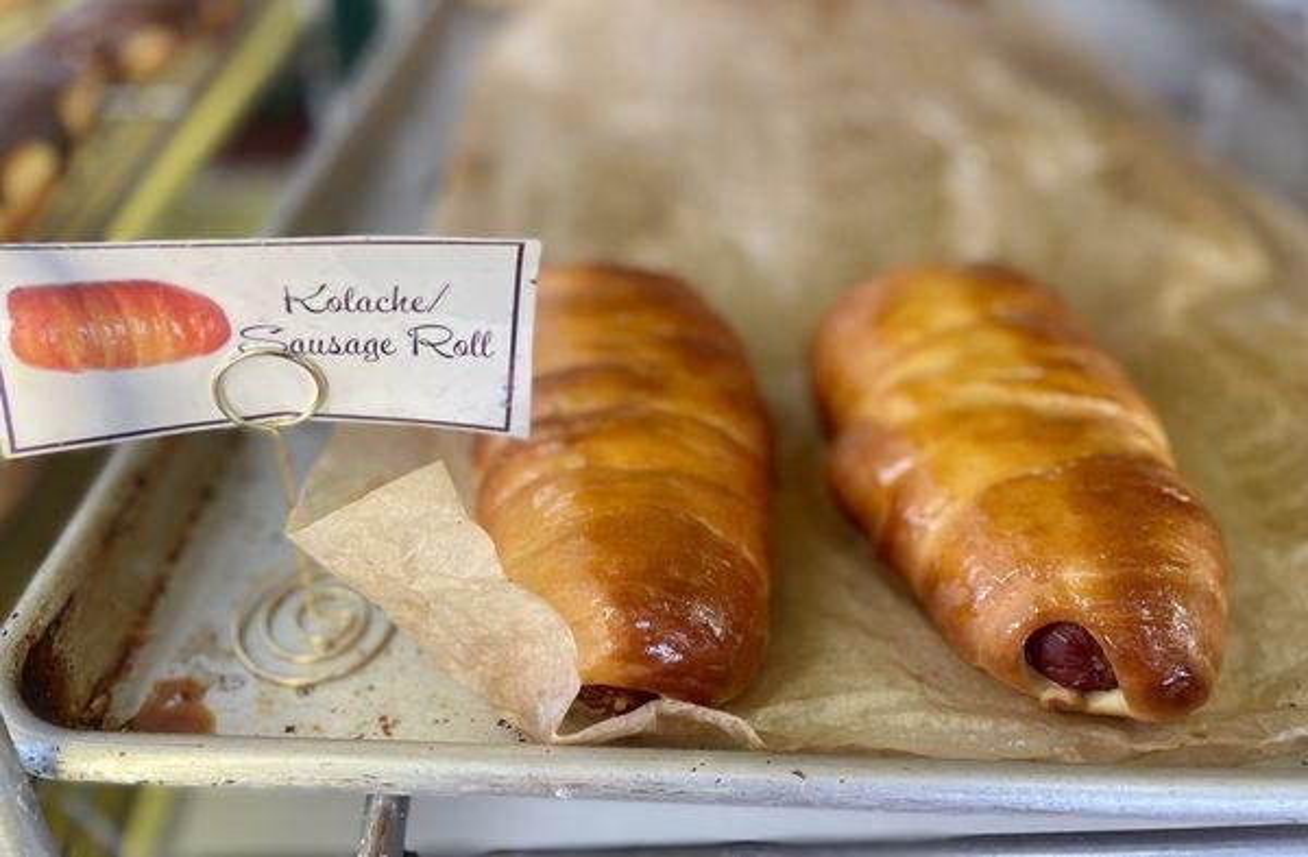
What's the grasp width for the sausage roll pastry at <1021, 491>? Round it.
0.06 meters.
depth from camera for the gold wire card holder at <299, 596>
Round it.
0.40 meters.
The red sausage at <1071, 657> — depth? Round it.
0.36 meters.
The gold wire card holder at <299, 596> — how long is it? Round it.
0.07 meters.
